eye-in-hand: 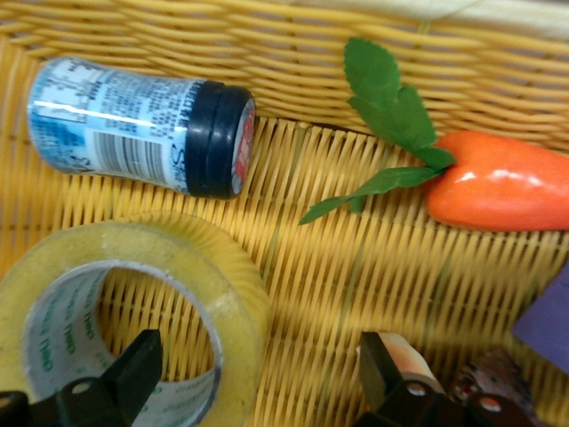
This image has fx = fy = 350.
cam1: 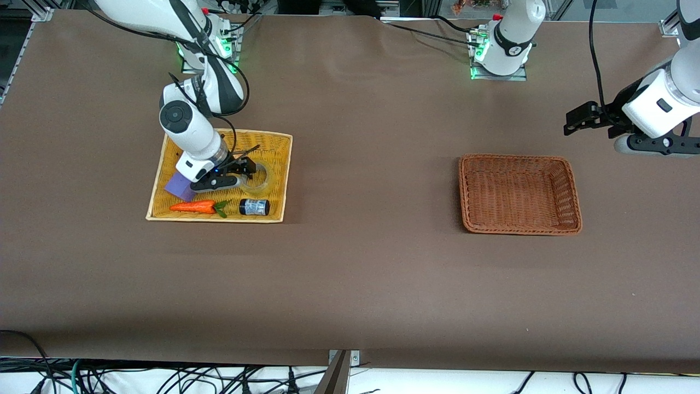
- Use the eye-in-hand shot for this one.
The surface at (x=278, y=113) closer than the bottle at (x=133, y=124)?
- Nope.
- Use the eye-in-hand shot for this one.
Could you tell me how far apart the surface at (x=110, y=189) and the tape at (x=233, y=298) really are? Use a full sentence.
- A straight line from the surface at (x=110, y=189) to the tape at (x=233, y=298) would be 0.096 m long.
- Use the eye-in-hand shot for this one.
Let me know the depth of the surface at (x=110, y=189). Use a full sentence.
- Looking through the camera, the surface at (x=110, y=189) is about 0.180 m away.
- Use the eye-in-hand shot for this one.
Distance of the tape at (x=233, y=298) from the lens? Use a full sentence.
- The tape at (x=233, y=298) appears at a camera distance of 0.136 m.
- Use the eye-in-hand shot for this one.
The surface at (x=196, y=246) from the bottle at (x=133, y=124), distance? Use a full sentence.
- The distance separating the surface at (x=196, y=246) and the bottle at (x=133, y=124) is roughly 0.052 m.
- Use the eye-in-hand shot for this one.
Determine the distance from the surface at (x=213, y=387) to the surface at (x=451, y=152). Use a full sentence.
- The Euclidean distance from the surface at (x=213, y=387) to the surface at (x=451, y=152) measures 0.136 m.
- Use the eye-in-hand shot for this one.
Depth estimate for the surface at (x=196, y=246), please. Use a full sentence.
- Measured from the camera, the surface at (x=196, y=246) is 0.138 m away.
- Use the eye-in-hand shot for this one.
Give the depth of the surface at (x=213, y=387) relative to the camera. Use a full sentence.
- From where the picture was taken, the surface at (x=213, y=387) is about 0.140 m away.
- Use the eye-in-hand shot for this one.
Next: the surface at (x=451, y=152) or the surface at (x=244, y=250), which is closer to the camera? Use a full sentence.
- Of the surface at (x=451, y=152) and the surface at (x=244, y=250), the one in front from the camera's view is the surface at (x=451, y=152).
